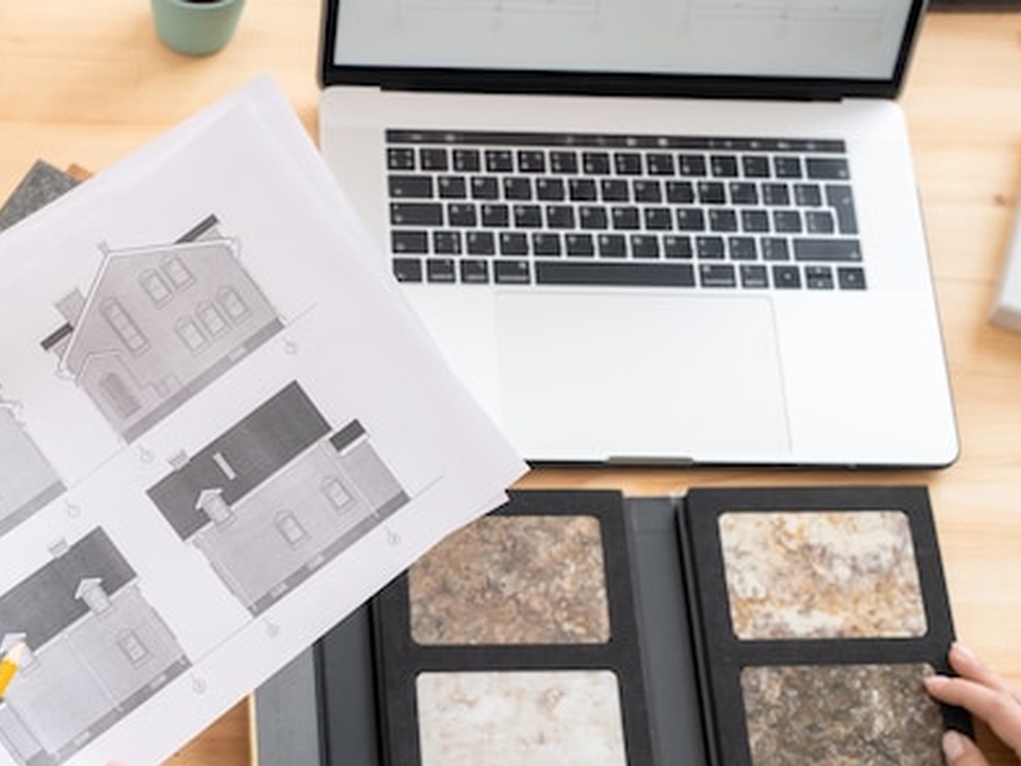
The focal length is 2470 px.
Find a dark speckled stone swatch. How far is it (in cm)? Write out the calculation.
Pixel: (845, 733)
Opposite edges: (748, 723), (938, 743)
Apparent size = √((938 − 748)² + (743 − 723)²) = 191 px
Actual size ≈ 9.7 cm
Depth = focal length × actual size / apparent size = 2470 × 9.7 / 191 = 125.4 cm
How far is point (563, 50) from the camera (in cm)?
136.2
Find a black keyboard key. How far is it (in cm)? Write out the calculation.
Pixel: (615, 274)
Opposite edges: (537, 272), (694, 274)
Apparent size = √((694 − 537)² + (274 − 272)²) = 157 px
Actual size ≈ 8.6 cm
Depth = focal length × actual size / apparent size = 2470 × 8.6 / 157 = 135.3 cm
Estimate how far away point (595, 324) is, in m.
1.337
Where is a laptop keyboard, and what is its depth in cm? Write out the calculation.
Pixel: (621, 209)
Opposite edges: (391, 204), (855, 225)
Apparent size = √((855 − 391)² + (225 − 204)²) = 464 px
Actual size ≈ 25.6 cm
Depth = focal length × actual size / apparent size = 2470 × 25.6 / 464 = 136.3 cm
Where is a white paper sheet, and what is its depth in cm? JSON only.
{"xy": [121, 470], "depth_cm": 117.5}
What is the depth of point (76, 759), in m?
1.142
